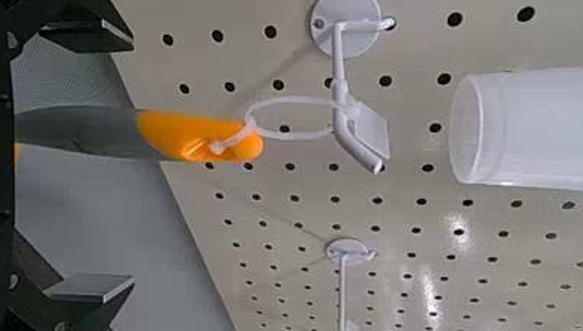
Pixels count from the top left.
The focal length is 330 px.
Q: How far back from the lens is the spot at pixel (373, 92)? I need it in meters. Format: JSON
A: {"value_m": 0.176}
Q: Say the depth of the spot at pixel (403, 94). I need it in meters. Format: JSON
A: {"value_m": 0.174}
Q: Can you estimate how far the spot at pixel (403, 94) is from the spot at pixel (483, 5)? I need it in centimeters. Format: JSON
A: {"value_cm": 5.1}
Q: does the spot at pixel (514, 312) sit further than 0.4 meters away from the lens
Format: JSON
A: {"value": false}
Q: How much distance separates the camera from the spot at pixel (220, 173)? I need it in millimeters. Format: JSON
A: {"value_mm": 232}
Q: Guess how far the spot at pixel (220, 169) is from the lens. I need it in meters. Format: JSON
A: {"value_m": 0.229}
